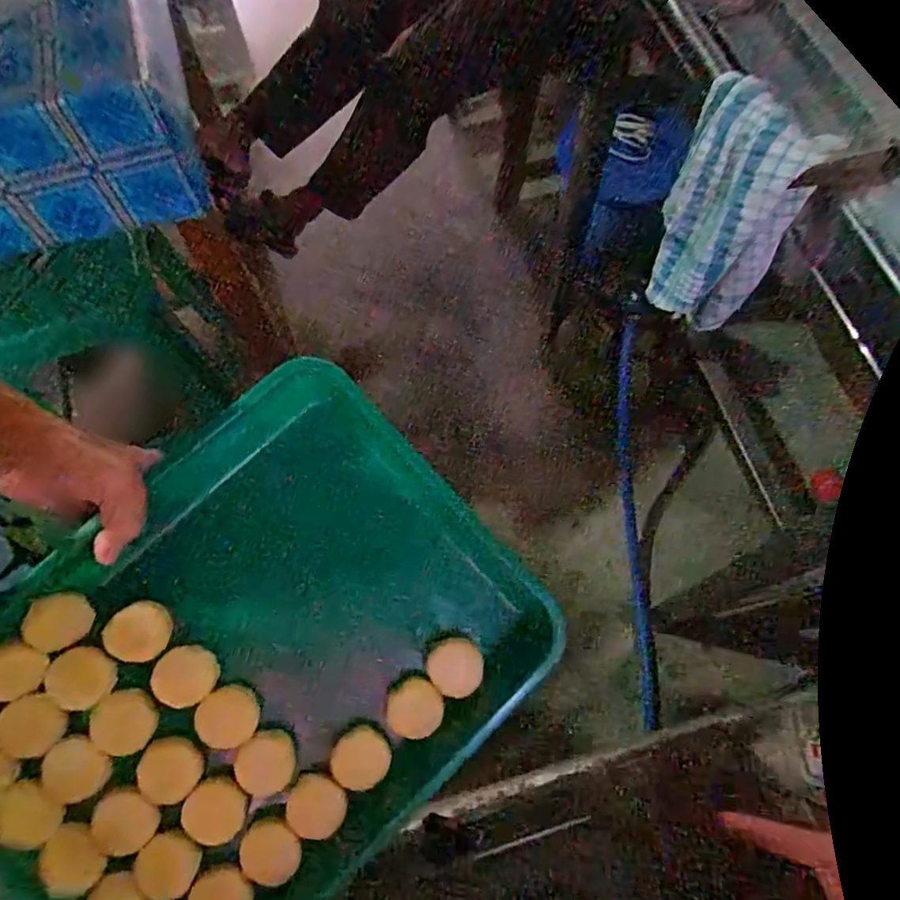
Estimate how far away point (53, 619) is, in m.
0.38
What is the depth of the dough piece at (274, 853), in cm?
39.6
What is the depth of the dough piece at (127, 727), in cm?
38.5
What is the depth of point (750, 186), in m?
0.46
